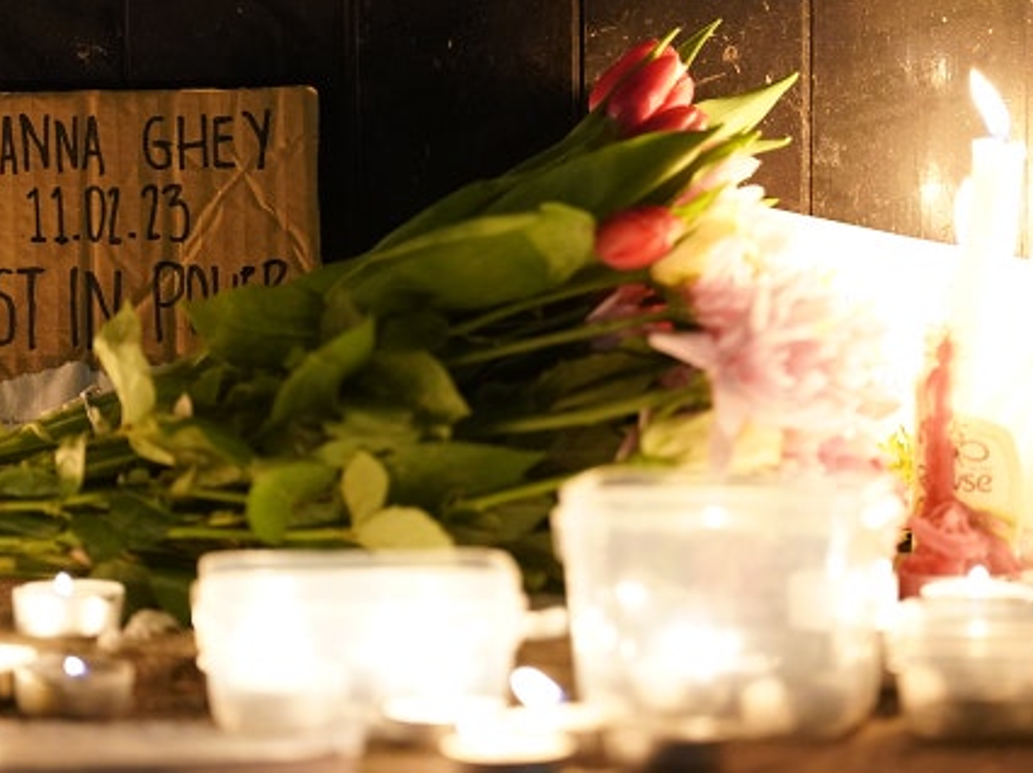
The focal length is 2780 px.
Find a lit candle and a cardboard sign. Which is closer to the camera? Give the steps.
Lit candle: at (988, 199), depth ≈ 111.4 cm
Cardboard sign: at (69, 238), depth ≈ 141.4 cm
Compare the depths: 111.4 < 141.4
Closer: lit candle
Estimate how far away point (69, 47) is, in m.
1.439
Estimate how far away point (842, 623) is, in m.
0.821
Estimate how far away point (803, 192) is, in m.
1.404
